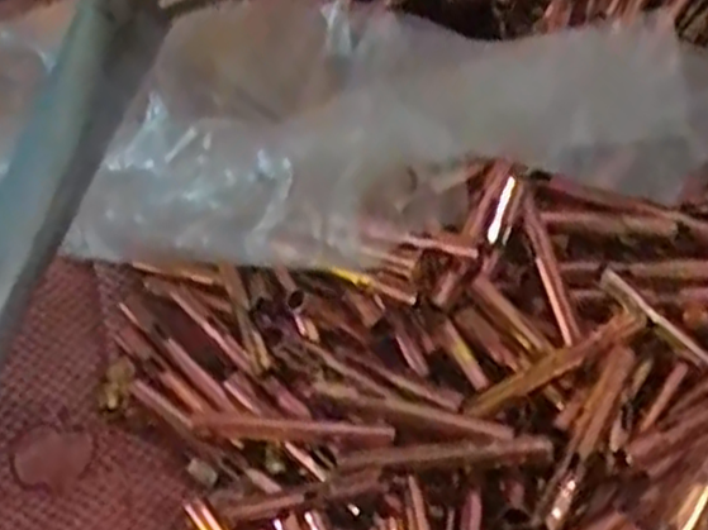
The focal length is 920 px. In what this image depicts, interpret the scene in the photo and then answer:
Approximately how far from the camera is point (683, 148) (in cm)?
29.5

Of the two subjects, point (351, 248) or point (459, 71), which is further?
point (459, 71)

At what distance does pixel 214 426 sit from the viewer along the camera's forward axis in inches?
10.77

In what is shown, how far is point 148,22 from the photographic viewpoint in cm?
32.4

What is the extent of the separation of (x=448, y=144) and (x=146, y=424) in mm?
130

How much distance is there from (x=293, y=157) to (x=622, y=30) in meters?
0.12

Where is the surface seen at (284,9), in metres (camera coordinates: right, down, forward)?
(-0.027, -0.098, 0.351)

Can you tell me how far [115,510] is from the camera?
0.27 m

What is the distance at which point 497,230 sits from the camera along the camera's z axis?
0.29m

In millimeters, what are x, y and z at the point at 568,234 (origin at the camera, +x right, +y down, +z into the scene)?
(67, -10, 292)

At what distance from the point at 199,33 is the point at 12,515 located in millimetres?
182

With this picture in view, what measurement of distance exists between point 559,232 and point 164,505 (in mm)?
147

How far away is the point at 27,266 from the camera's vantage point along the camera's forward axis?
267mm

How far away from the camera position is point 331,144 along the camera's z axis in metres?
0.28

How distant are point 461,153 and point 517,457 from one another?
99mm

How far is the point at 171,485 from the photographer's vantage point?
0.27 m

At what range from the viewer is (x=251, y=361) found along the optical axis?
28.5cm

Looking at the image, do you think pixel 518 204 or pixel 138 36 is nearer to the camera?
pixel 518 204

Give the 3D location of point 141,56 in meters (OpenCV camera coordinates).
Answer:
(-0.076, -0.075, 0.322)

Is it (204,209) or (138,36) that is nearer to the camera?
(204,209)

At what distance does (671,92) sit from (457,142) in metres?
0.07
